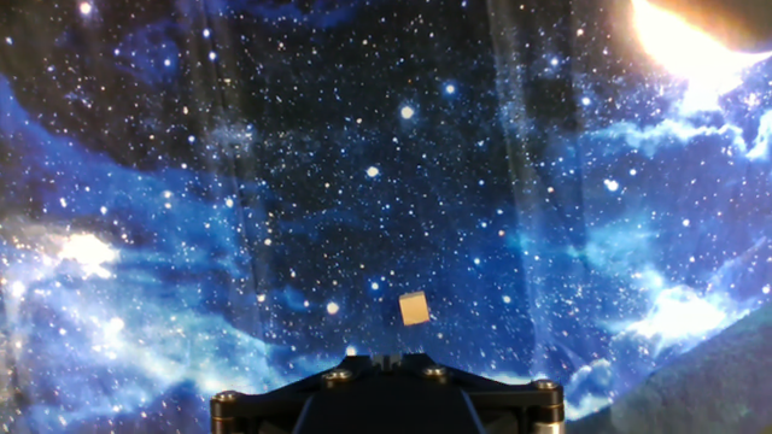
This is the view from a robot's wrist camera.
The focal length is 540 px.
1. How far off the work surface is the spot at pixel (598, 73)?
approx. 0.0 in
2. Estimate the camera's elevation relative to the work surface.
approx. 16.6 in
